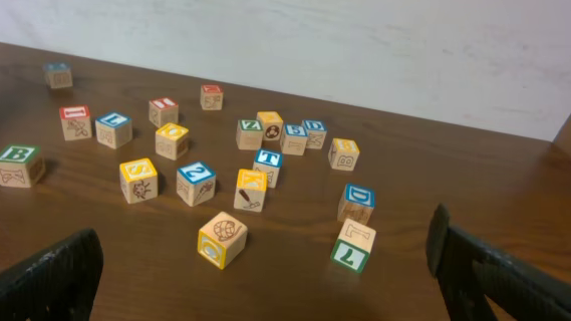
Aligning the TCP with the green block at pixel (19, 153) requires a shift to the left.
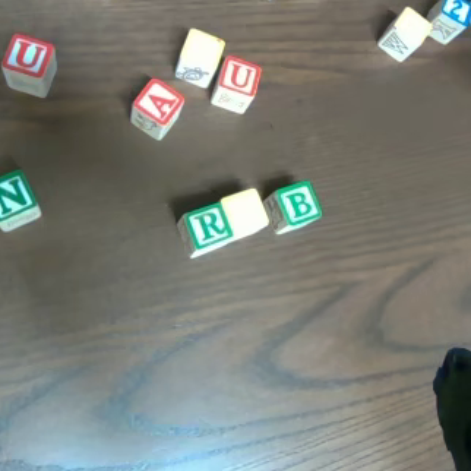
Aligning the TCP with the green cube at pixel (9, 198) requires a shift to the left.
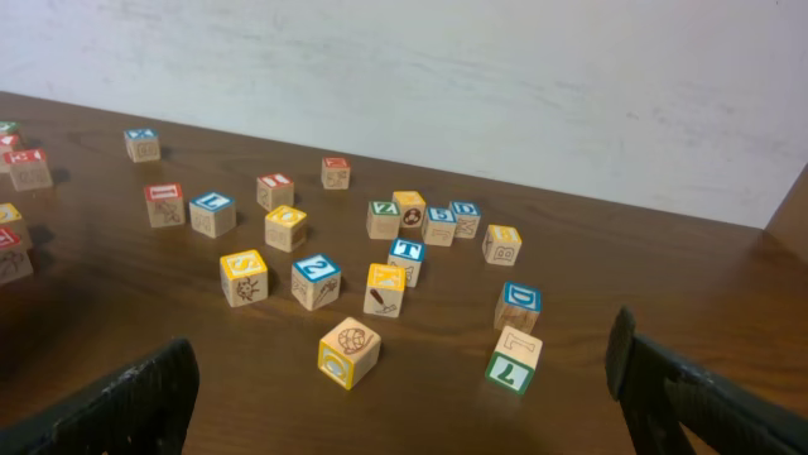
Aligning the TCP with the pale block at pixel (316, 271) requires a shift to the left.
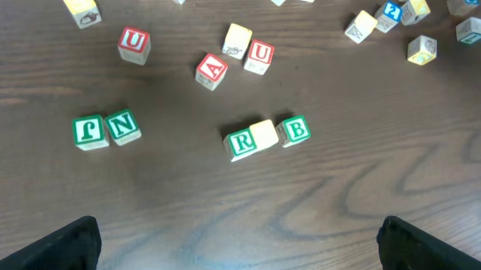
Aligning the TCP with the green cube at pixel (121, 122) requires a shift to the left.
